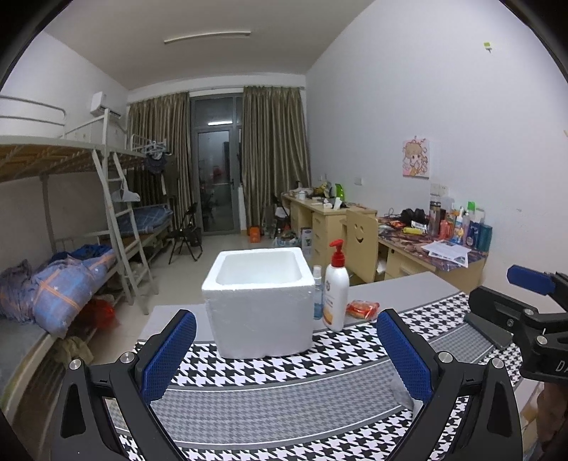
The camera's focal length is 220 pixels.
Does the white foam box near (257, 293) fit in 41 cm of space side to side?
[A] Yes
[B] No
[A] Yes
Distance of the white foam box near (257, 293) from the lens?
[A] 32.3 cm
[B] 15.5 cm
[A] 32.3 cm
